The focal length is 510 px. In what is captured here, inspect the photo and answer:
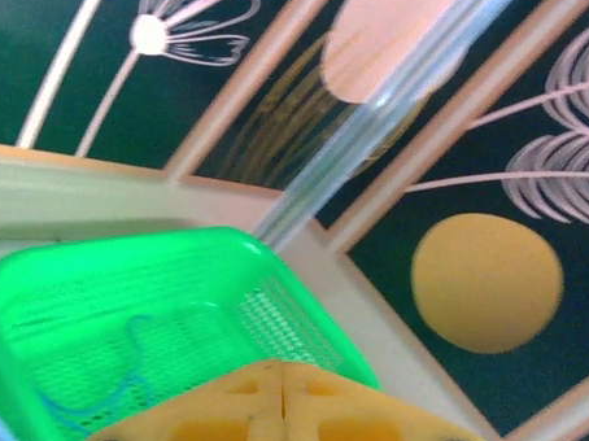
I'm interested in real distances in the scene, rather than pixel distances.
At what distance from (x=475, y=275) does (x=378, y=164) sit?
7.93 inches

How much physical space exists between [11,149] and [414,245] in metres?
0.51

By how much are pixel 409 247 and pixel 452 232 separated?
0.201 feet

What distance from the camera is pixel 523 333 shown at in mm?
641

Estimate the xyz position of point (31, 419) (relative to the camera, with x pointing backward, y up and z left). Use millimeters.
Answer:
(-277, -109, 144)

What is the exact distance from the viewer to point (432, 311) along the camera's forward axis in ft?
2.29

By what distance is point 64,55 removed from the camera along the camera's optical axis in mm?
376

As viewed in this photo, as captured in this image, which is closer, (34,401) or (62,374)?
(34,401)

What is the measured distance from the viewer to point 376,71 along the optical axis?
67.2cm

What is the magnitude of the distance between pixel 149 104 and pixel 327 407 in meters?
0.44

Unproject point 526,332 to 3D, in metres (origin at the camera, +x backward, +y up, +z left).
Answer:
(-0.640, -0.136, -0.281)

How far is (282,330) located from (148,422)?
1.797 feet

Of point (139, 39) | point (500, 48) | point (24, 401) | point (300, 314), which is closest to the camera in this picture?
point (24, 401)

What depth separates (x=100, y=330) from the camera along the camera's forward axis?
18.54 inches

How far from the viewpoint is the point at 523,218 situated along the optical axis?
2.114 ft

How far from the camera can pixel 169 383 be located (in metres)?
0.49

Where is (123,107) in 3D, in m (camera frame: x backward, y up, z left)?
(-0.452, 0.103, 0.154)

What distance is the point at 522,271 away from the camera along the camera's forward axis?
2.113ft

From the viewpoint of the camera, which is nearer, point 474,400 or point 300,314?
point 300,314

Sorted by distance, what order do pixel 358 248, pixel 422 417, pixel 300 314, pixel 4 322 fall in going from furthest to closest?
pixel 358 248
pixel 300 314
pixel 4 322
pixel 422 417

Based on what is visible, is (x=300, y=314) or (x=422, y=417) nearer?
(x=422, y=417)

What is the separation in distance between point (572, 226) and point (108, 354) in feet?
1.75

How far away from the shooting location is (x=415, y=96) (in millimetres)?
708
